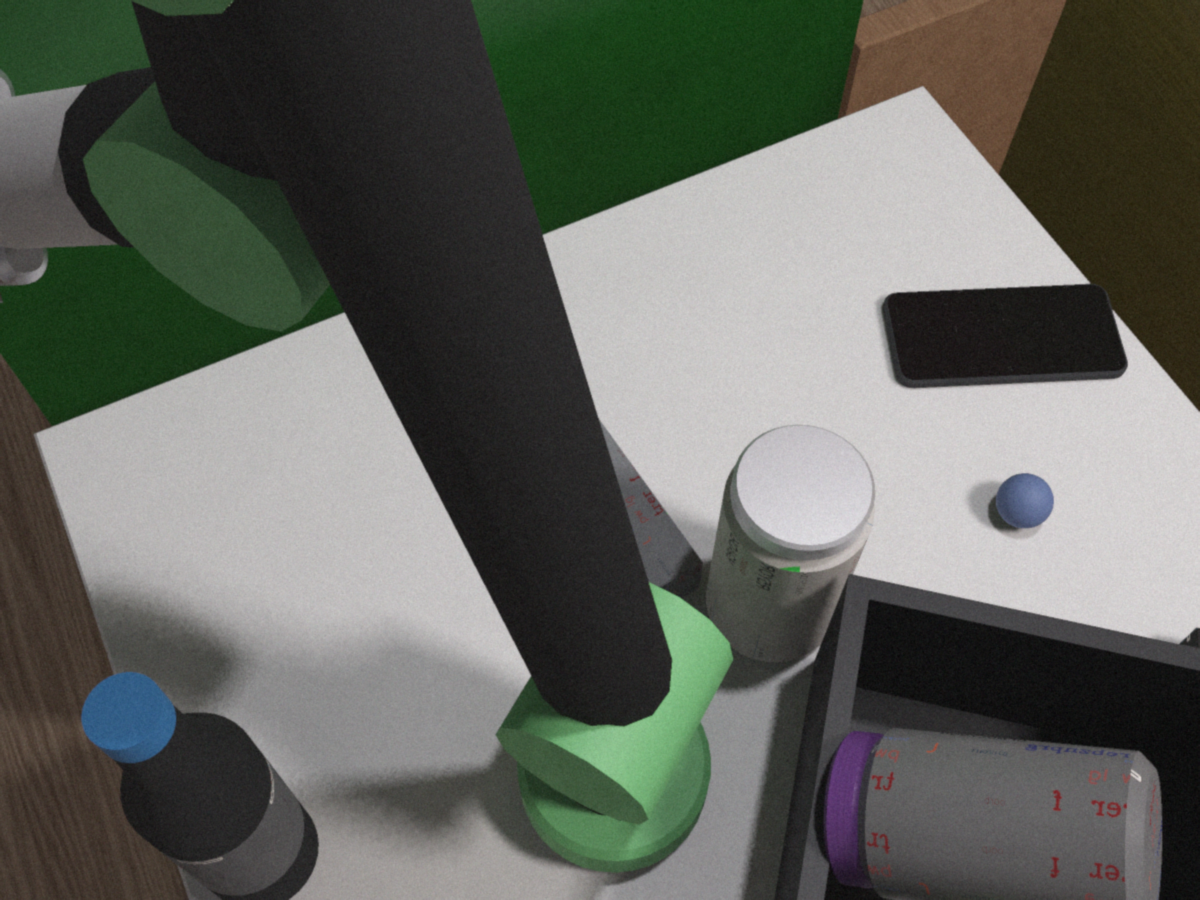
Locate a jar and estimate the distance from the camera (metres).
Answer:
(992, 818), 0.531 metres

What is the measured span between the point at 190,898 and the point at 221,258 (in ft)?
1.38

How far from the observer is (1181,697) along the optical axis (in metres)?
0.64

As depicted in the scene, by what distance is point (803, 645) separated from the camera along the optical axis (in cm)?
72.1

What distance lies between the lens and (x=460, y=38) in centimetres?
29.1

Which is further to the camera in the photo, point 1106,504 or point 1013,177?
point 1013,177

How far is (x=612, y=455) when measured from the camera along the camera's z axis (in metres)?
0.77

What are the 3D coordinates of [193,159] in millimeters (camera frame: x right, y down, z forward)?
(-110, -79, 357)

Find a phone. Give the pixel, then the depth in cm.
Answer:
[1003, 336], 84.2 cm

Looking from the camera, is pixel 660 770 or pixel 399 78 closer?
pixel 399 78

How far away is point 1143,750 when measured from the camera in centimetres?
71.3

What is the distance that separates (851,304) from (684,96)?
9.60 inches

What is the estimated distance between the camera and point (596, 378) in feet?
2.75

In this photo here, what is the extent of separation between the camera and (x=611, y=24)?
905 millimetres

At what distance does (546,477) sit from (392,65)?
0.518 ft

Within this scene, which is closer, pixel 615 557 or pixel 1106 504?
pixel 615 557

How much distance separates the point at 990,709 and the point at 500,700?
10.55 inches

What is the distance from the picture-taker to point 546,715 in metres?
0.56

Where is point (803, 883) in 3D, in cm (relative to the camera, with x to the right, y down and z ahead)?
(8.8, 18.7, 56.7)
